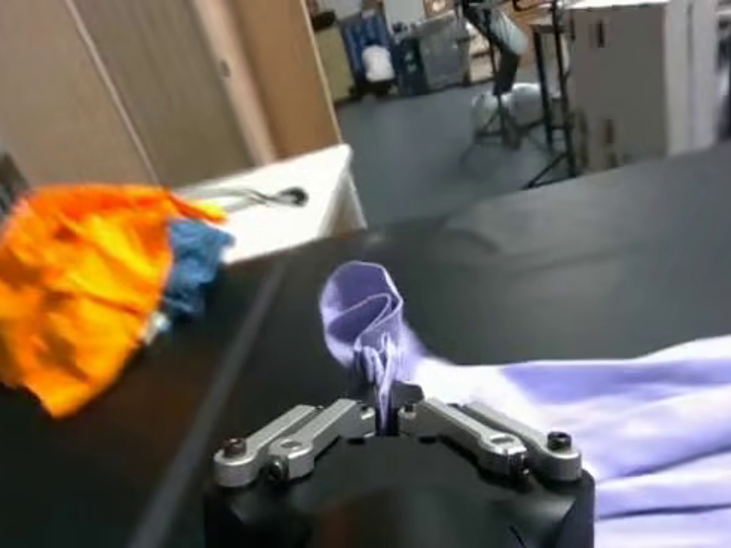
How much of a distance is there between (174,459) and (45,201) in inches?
16.78

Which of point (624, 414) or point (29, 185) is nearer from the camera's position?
point (624, 414)

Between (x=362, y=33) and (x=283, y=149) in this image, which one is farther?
(x=362, y=33)

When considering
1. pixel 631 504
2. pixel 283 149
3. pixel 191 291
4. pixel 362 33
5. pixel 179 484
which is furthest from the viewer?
pixel 362 33

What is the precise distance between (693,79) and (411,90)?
560.3cm

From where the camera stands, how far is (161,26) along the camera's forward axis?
1712 millimetres

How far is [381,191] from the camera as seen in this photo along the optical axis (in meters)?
3.322

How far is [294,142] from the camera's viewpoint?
222.8 cm

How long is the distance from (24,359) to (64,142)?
1790mm

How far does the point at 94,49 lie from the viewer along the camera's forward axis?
72.15 inches

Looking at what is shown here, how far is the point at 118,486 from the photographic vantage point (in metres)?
0.366

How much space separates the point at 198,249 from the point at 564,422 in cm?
49.8

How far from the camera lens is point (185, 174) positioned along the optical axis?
201.4cm

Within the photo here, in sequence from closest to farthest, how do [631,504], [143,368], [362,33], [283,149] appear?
1. [631,504]
2. [143,368]
3. [283,149]
4. [362,33]

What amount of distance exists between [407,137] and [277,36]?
2536 mm

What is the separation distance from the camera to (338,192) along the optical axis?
939 millimetres

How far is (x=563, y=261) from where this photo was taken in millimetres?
455

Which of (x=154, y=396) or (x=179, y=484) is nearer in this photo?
(x=179, y=484)

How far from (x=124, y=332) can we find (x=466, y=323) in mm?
370

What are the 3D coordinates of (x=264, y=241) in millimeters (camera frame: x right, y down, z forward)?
(-157, -49, 755)

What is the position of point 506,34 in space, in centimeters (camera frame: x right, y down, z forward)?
(98.5, -166.2, 339.7)

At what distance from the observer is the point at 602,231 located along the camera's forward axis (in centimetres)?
47.9

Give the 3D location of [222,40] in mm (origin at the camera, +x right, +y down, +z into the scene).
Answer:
(-526, -855, 1787)
